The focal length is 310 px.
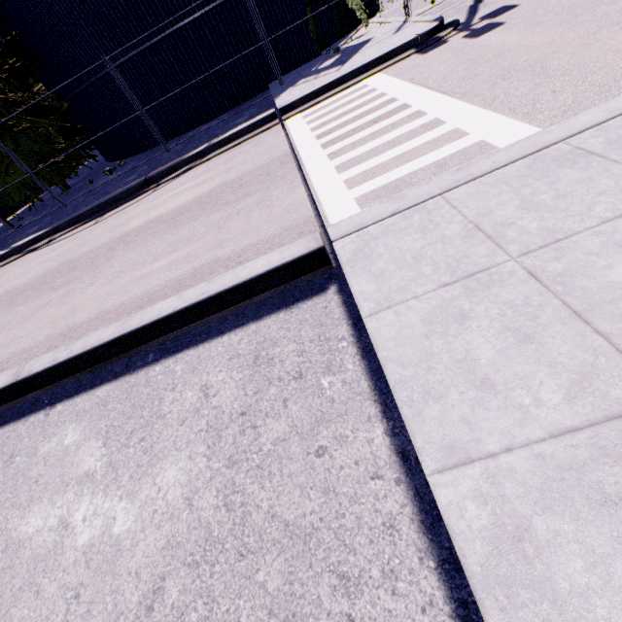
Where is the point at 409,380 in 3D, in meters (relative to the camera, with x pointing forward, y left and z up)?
(2.09, -0.66, -0.47)

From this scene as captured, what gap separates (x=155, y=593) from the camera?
2.20 metres

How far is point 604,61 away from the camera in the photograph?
4.38 metres

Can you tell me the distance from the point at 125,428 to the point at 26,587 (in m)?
1.38

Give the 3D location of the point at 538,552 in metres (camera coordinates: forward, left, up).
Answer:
(1.35, -0.99, -1.05)

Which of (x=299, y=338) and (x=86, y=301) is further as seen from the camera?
(x=86, y=301)

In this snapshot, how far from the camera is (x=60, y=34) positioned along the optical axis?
11.7 metres

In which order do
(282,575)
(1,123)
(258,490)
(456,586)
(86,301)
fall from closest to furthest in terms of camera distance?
(456,586) < (282,575) < (258,490) < (86,301) < (1,123)

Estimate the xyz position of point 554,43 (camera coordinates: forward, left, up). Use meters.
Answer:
(5.43, -4.25, 4.68)

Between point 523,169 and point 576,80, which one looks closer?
point 523,169

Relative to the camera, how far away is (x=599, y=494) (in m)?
1.40

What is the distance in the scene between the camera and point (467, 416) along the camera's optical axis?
1.81 metres

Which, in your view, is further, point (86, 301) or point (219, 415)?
point (86, 301)

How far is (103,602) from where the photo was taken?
2.30m

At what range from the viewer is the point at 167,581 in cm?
223

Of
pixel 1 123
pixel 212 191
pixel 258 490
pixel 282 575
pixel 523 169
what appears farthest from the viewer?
pixel 1 123

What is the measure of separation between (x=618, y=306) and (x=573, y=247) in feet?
1.94

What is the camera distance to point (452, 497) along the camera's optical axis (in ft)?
5.22

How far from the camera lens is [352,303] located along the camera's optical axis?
3.43 m

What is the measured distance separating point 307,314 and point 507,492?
245 centimetres

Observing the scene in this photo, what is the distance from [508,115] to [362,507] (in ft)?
17.4

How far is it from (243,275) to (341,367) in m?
1.66

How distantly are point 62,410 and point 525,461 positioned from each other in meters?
5.16
